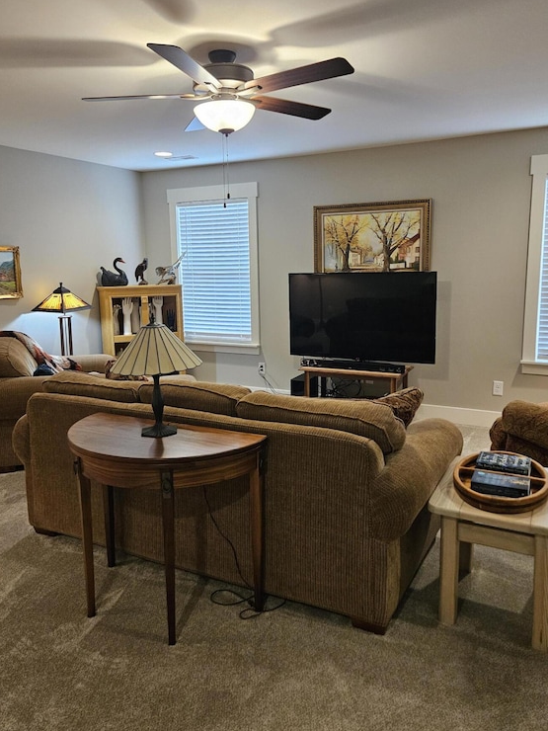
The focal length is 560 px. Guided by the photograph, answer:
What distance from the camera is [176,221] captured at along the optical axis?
625 centimetres

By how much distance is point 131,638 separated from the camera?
2184 mm

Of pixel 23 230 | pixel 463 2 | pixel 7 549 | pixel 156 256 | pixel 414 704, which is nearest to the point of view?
pixel 414 704

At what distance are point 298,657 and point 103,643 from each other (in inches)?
29.5

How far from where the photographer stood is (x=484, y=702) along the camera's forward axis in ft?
6.04

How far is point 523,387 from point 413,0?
3431mm

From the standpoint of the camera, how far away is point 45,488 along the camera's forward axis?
2923 millimetres

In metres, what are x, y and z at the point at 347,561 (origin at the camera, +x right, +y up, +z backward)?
(0.28, -0.75, -2.16)

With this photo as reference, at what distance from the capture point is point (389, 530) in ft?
6.73

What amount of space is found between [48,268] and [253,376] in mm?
2338

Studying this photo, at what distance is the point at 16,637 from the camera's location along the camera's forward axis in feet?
7.25

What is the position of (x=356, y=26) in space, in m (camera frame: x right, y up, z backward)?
(0.37, 1.51, -2.42)

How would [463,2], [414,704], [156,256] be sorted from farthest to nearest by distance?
[156,256] > [463,2] > [414,704]

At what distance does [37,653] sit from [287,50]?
2864 mm

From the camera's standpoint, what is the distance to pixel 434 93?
3383 mm

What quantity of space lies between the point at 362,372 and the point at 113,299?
8.97ft

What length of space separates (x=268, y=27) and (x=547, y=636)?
2726 mm

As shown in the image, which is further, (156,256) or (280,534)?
(156,256)

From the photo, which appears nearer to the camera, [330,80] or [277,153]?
[330,80]

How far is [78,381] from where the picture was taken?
2818 millimetres

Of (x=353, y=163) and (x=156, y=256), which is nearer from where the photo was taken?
(x=353, y=163)

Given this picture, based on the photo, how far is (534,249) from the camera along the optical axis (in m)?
4.52

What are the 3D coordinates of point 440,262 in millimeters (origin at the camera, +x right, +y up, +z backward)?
(1485, 919, -4902)
